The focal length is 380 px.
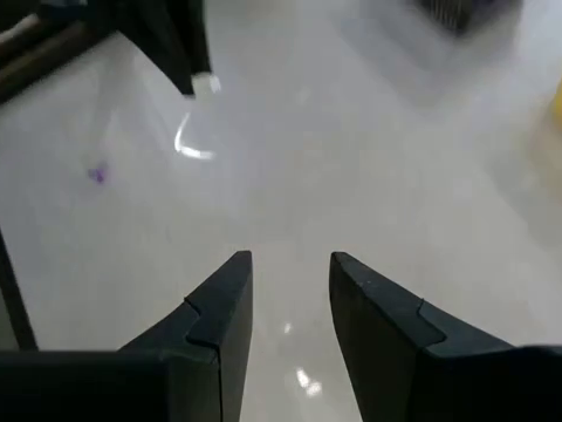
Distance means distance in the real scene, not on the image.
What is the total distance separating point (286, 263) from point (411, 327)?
0.280 meters

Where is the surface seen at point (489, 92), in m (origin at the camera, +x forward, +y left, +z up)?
(0.367, -0.197, 0.113)

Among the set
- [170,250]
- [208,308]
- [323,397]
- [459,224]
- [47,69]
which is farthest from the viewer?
[47,69]

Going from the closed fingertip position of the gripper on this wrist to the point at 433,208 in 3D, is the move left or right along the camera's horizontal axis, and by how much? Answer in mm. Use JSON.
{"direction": "right", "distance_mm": 129}

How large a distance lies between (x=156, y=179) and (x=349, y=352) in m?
0.336

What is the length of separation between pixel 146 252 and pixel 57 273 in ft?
0.317

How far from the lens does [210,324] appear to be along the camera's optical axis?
6.5 cm

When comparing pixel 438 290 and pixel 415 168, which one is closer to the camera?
pixel 438 290

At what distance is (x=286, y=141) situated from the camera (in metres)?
0.380

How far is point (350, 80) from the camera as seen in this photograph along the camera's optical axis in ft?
1.283

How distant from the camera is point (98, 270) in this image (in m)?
0.366

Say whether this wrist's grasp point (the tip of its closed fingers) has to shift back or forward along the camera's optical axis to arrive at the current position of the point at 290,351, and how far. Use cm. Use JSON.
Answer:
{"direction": "forward", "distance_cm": 21.2}

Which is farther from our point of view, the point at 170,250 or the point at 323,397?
the point at 170,250

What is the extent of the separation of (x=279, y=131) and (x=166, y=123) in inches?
4.89

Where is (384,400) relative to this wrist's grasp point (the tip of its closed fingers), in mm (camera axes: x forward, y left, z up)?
(-35, -15, -18)

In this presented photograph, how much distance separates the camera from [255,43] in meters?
0.420

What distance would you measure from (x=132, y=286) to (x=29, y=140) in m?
0.226

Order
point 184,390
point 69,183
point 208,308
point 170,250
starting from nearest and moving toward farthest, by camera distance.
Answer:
point 184,390 < point 208,308 < point 170,250 < point 69,183

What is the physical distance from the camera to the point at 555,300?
0.309m

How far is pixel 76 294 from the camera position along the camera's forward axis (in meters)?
0.362

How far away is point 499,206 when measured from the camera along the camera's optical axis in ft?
1.100

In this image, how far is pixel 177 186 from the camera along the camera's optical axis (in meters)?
0.381

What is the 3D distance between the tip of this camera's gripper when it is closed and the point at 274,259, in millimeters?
239

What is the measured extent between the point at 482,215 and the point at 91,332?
0.370 metres

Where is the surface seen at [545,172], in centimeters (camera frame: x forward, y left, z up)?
(33.9, -22.9, 3.3)

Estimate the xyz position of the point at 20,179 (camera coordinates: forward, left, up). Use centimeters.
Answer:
(41.0, 29.3, 3.5)

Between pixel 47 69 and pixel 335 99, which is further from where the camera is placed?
pixel 47 69
